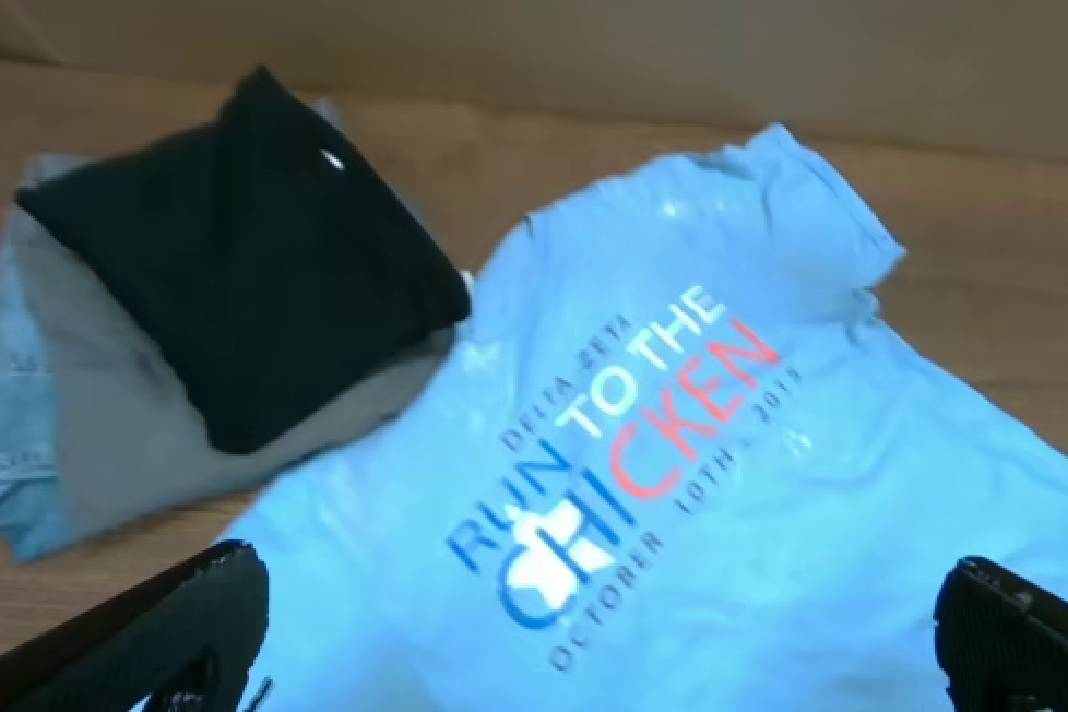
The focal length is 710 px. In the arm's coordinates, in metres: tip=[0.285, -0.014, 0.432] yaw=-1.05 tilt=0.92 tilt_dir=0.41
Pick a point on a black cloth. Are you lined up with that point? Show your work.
Black cloth: at (247, 239)
Spot straight below the gripper: (510, 655)
Gap right in the image ~ -0.188 m
Gap up in the image ~ 0.239 m
Image right, in the arm's axes = (cos(yaw), sin(yaw)) = (cos(-1.05), sin(-1.05)) = (0.498, -0.867)
Image up, in the arm's axes = (-sin(yaw), cos(yaw)) = (0.867, 0.498)
Move = gap right * image right + gap up * image up = -0.188 * (0.498, -0.867) + 0.239 * (0.867, 0.498) = (0.114, 0.282) m
Target = tip + move = (0.285, -0.014) + (0.114, 0.282) = (0.399, 0.268) m
Length of the move = sqrt(0.114**2 + 0.282**2) = 0.304 m
Lined up (within 0.02 m)? 0.304 >= 0.02, so no
